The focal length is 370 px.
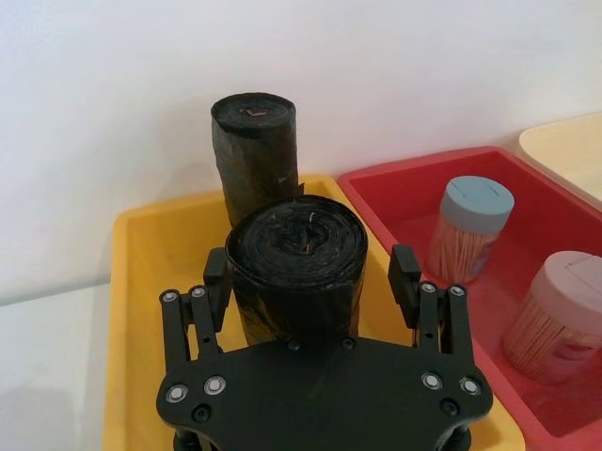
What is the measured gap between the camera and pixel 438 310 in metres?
0.147

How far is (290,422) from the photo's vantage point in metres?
0.096

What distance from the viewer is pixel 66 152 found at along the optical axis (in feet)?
0.799

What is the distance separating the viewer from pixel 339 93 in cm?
28.8

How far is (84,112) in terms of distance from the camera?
23.1cm

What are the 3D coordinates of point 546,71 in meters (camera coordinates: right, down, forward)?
(0.241, -0.152, 0.359)

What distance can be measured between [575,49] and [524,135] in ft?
0.287

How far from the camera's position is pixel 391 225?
0.385 m

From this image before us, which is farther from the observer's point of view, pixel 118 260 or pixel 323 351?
pixel 118 260

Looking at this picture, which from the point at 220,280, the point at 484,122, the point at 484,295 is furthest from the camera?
the point at 484,122

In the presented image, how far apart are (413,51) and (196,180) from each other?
0.660 feet

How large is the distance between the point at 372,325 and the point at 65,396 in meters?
0.219

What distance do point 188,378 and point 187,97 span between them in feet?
0.643

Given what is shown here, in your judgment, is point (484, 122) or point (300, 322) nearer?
point (300, 322)

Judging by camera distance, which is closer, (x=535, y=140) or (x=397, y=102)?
(x=397, y=102)

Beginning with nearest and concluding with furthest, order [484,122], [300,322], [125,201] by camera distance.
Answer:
1. [300,322]
2. [125,201]
3. [484,122]

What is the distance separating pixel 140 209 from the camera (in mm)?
288

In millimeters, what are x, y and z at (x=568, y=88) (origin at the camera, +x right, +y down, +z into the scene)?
(282, -145, 384)

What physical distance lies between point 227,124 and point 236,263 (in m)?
0.096

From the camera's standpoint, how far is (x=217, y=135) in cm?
20.5

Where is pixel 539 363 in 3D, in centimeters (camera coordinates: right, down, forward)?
(16.1, 9.2, 24.7)

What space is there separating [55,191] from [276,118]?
17.2cm

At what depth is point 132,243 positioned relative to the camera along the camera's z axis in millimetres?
273
